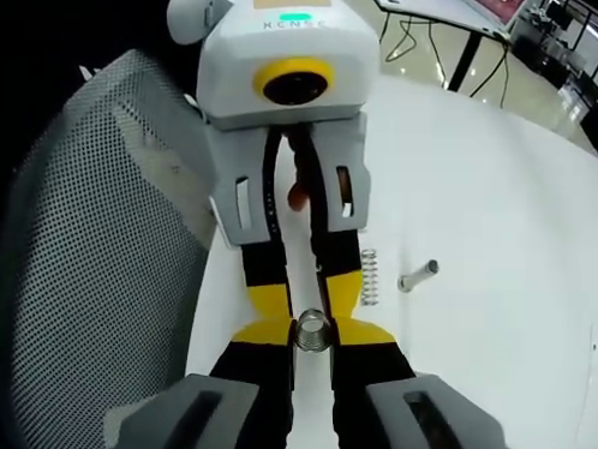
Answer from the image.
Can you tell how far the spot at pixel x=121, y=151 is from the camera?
approximately 16.0 cm
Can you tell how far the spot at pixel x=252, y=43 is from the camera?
approximately 5.6 cm
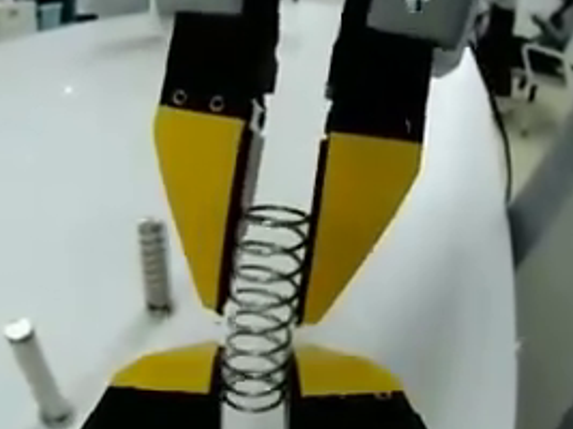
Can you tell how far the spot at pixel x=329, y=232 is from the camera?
approximately 9.7 cm
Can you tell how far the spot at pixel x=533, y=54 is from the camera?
approximately 296.3 cm
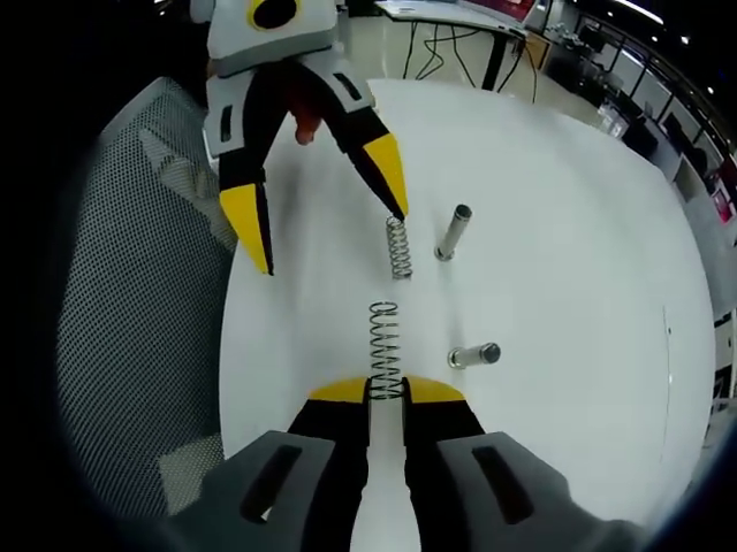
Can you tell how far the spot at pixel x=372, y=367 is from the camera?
approximately 16.3 cm
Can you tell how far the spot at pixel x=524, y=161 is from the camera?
approximately 25.6 cm
